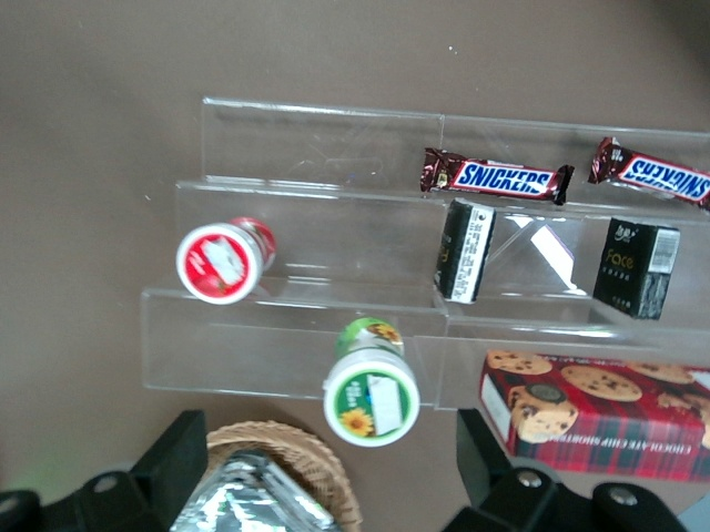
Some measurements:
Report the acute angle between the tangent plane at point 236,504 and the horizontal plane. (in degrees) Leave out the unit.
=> 10
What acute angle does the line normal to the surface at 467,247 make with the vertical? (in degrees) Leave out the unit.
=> 7
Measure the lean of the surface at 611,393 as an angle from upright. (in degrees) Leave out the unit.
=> 3
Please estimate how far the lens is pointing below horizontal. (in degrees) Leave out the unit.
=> 79
